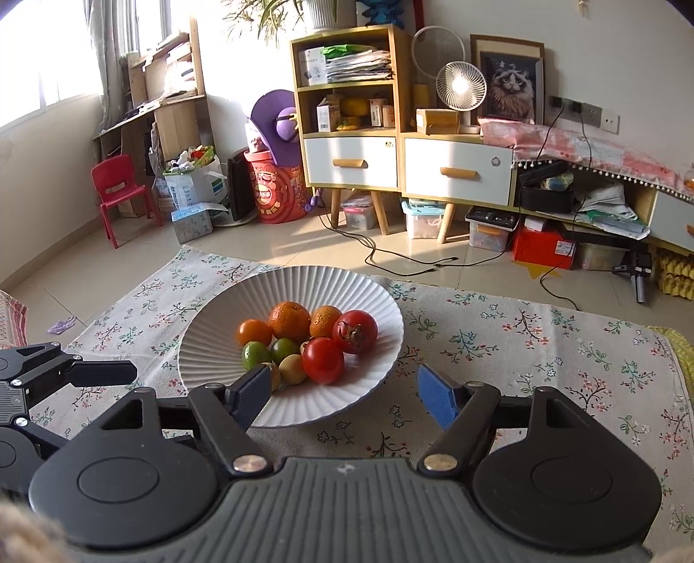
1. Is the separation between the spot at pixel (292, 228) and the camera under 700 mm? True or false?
False.
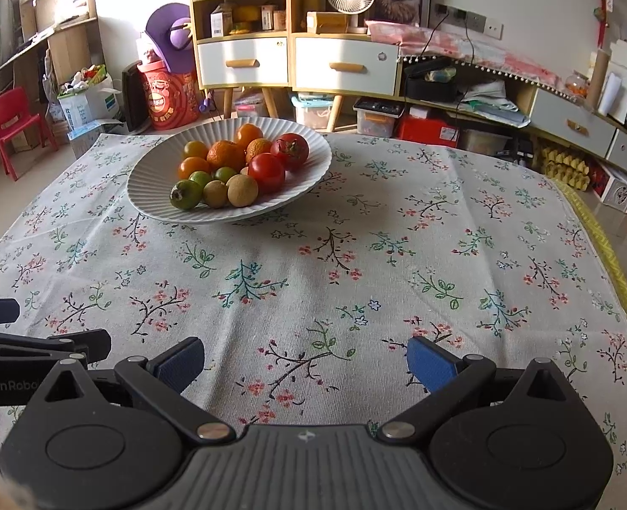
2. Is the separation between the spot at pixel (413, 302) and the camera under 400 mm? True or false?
True.
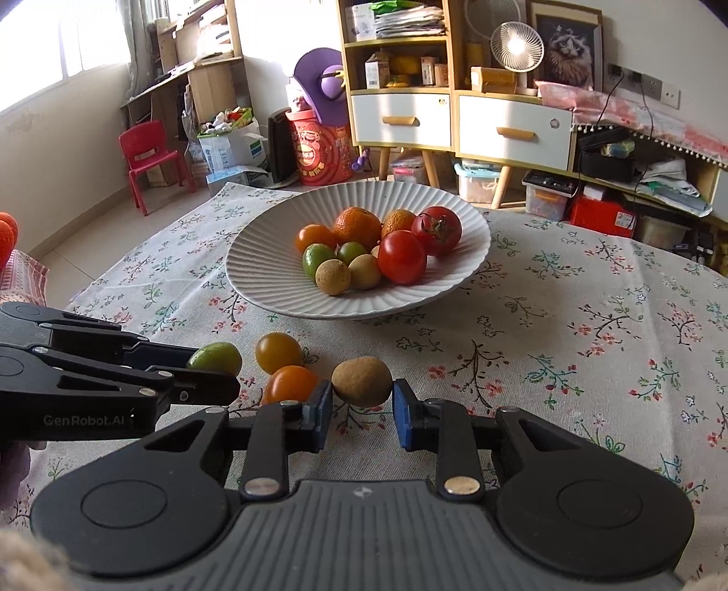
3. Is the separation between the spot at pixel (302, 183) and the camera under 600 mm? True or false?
False.
